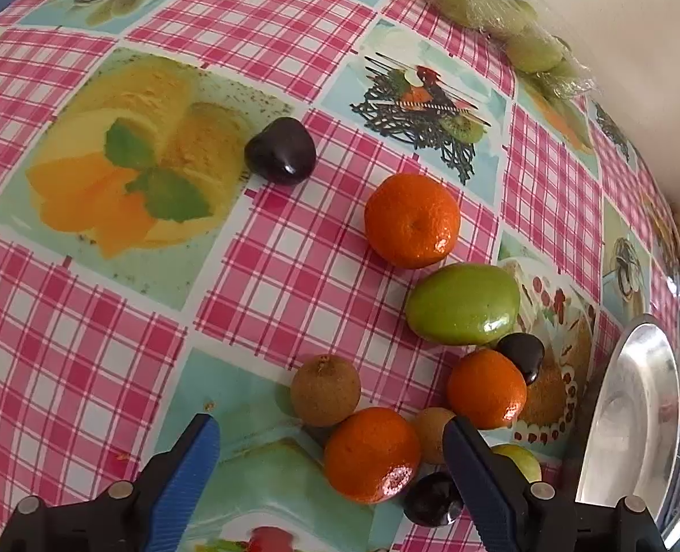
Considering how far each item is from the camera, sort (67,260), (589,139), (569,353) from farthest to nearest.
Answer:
(589,139) > (569,353) > (67,260)

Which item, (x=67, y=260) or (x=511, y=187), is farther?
(x=511, y=187)

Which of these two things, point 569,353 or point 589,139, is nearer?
point 569,353

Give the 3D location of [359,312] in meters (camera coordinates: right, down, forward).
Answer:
(0.009, 0.016, 0.152)

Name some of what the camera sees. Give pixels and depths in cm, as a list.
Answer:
- glossy orange mandarin (372,456): 10.8 cm
- brown kiwi (325,391): 11.4 cm
- dark plum (281,150): 13.5 cm

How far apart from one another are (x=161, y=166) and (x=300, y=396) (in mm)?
114

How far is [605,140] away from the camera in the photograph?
31.7cm

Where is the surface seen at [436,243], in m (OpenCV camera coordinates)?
(0.038, -0.014, 0.136)

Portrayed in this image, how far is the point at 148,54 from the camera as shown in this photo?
0.15 metres

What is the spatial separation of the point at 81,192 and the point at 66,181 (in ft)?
0.04

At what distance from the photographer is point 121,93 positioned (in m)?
0.14

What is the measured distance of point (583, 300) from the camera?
0.707 feet

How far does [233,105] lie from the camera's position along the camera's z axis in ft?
0.51

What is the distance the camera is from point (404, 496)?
0.14 meters

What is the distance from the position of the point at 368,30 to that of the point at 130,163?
181mm

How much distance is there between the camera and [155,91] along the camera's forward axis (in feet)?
0.47

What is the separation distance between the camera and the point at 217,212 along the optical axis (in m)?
0.14

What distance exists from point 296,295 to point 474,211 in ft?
0.38
